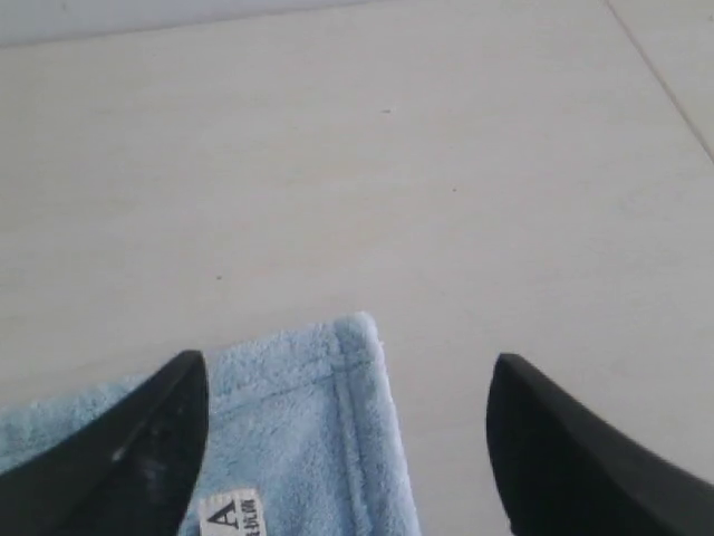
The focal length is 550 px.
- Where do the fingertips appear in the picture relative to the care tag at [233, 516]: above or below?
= above
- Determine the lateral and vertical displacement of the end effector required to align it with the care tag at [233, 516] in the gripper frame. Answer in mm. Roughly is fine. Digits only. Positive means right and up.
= -41, -84
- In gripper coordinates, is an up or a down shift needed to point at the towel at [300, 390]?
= down
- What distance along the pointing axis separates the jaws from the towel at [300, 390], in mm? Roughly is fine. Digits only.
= 80
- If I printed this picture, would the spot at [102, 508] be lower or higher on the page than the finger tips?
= lower
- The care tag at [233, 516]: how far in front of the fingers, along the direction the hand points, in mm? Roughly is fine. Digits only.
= 47
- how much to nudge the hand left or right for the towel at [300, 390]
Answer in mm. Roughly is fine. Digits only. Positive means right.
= -20
